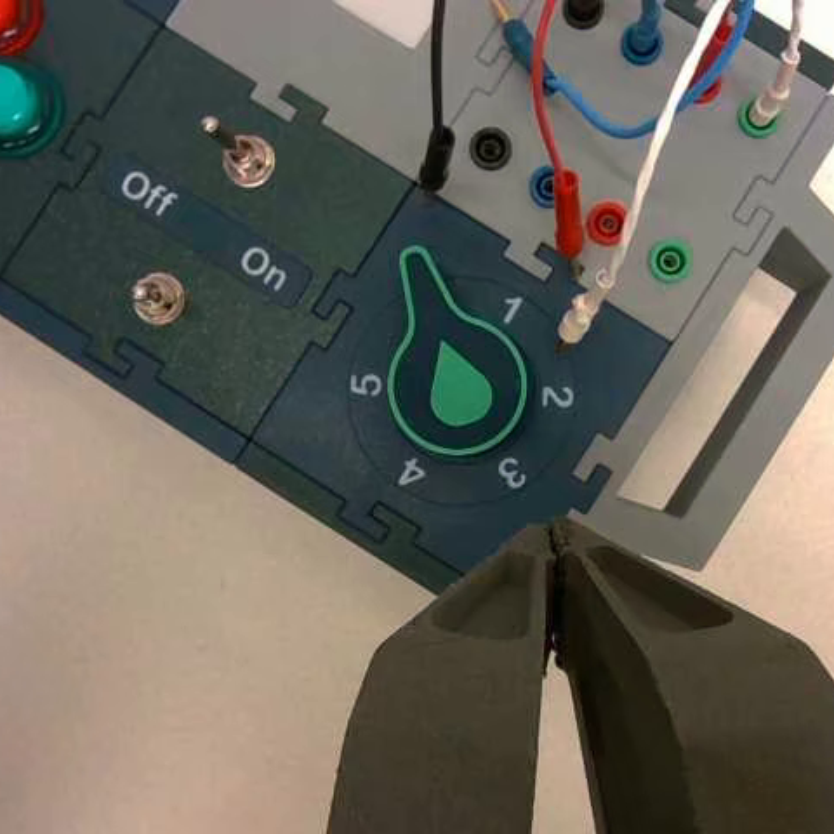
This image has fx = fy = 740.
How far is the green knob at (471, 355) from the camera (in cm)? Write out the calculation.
Actual size ≈ 3.8 cm
Opposite edges: (396, 348), (524, 360)
Size in the image = √((524 − 396)² + (360 − 348)²) = 129 px
Depth = focal length × actual size ÷ size in the image = 740 × 3.8 ÷ 129 = 21.8 cm
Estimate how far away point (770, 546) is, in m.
0.32
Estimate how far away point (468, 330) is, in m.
0.22
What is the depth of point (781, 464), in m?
0.32
